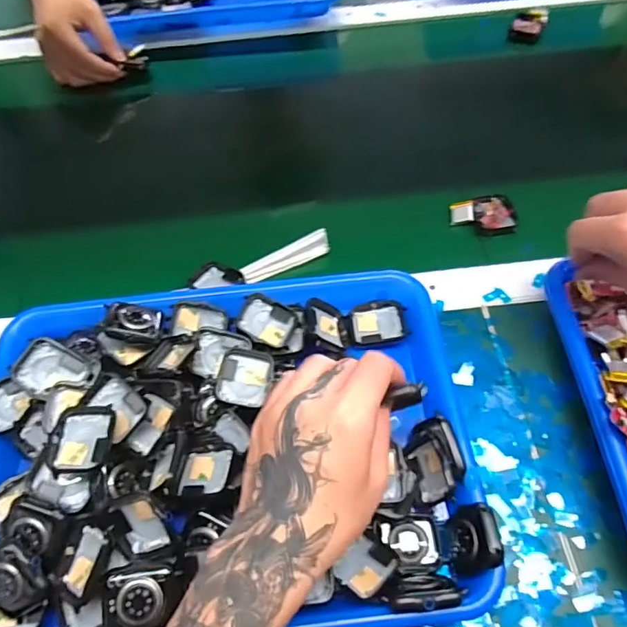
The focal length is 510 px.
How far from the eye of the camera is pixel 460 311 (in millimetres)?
426

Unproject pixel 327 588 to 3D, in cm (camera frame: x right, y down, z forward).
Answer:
(0.8, 16.5, 28.8)

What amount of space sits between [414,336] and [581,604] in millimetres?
204

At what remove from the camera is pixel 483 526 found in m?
0.289

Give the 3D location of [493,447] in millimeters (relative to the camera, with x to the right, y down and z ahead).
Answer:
(127, 98, 358)

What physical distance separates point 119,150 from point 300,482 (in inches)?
40.44

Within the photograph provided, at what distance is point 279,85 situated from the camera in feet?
3.372

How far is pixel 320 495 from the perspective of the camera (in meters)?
0.244

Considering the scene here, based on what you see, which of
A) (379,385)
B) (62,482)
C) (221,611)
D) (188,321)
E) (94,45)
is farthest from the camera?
(94,45)

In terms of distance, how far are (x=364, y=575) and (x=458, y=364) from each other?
17.5 cm

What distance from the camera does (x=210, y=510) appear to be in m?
0.309

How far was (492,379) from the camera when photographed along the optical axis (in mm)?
391

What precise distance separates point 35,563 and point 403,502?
0.745 ft

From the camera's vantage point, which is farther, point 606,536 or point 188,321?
point 188,321

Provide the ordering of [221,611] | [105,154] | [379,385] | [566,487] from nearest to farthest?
[221,611], [379,385], [566,487], [105,154]

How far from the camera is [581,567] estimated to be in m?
0.318

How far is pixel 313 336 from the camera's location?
0.375 meters

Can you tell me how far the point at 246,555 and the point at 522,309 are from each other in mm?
305

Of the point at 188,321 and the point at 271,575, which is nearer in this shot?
the point at 271,575

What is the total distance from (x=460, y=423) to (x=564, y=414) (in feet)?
0.300

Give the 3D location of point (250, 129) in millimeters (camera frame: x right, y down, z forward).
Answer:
(-129, -363, 1064)

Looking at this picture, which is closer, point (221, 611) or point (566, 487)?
point (221, 611)

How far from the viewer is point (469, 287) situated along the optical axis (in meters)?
0.440
